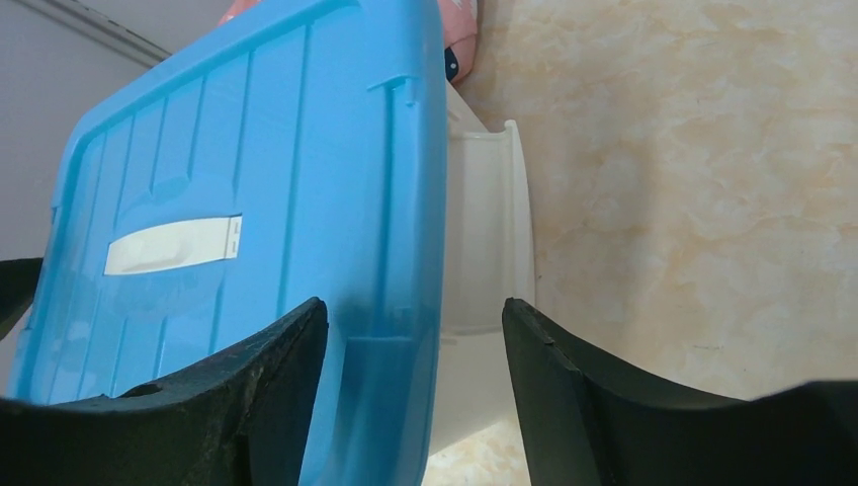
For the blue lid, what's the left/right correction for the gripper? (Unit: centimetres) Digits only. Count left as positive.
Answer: 6.2
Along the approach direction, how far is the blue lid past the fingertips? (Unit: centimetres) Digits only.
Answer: 8.1
